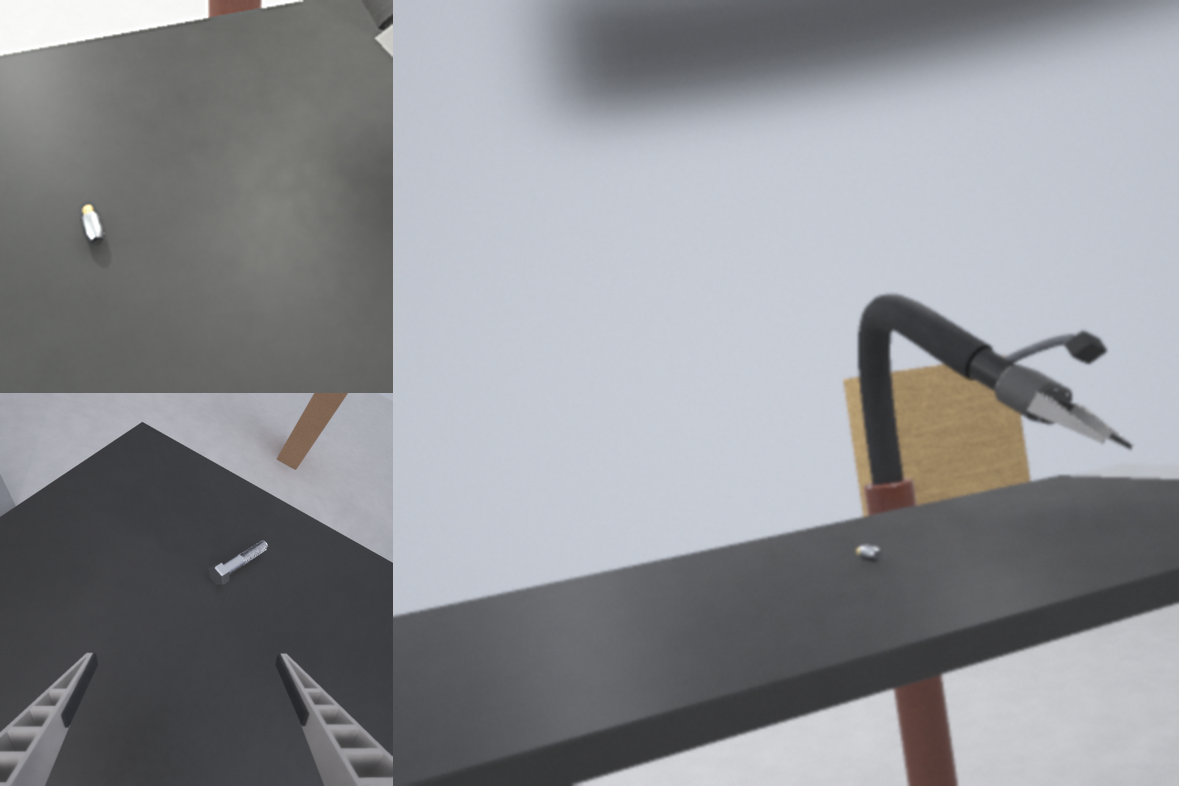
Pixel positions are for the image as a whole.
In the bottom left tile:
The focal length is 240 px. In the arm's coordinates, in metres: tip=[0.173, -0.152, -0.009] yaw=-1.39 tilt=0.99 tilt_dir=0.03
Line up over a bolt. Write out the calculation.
Bolt: pixel (224, 570)
Going straight down, the gripper lands at: (163, 683)
Gap right in the image ≈ 0.048 m
Gap up in the image ≈ 0.096 m
Image right, in the arm's axes = (cos(yaw), sin(yaw)) = (cos(-1.39), sin(-1.39)) = (0.180, -0.984)
Image up, in the arm's axes = (-sin(yaw), cos(yaw)) = (0.984, 0.180)
Move = gap right × image right + gap up × image up = 0.048 × (0.180, -0.984) + 0.096 × (0.984, 0.180) = (0.103, -0.030) m
New position = tip + move = (0.173, -0.152) + (0.103, -0.030) = (0.276, -0.182) m
Length of the move = √(0.103² + (-0.030)²) = 0.107 m
Lined up already (within 0.02 m)? 0.107 ≥ 0.02, so no
